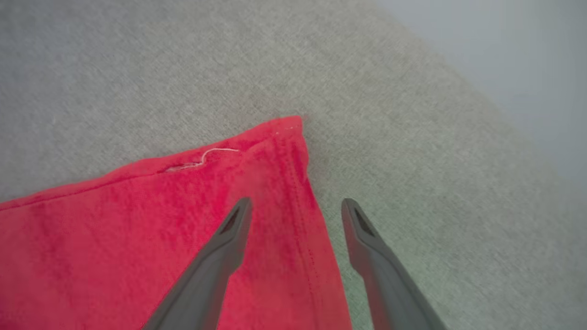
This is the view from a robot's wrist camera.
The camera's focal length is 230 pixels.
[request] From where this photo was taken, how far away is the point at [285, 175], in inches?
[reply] roughly 5.1 in
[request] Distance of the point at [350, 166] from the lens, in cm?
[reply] roughly 13.5 cm
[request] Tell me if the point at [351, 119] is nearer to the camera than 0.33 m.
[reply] yes
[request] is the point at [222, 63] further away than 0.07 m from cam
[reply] yes
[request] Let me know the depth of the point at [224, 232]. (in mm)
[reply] roughly 83 mm
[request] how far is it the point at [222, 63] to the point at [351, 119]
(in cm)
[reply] roughly 8.6 cm
